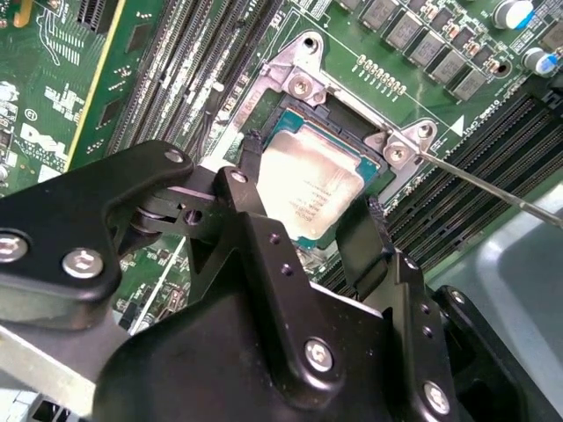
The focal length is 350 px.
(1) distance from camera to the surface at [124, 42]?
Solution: The surface at [124, 42] sits about 10.5 centimetres away.
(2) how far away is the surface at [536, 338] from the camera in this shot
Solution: Its depth is about 12.7 centimetres.
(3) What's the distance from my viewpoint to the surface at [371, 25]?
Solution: The surface at [371, 25] sits about 11.6 centimetres away.
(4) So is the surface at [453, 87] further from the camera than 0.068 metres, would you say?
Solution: yep
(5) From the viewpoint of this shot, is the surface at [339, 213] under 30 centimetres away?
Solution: yep
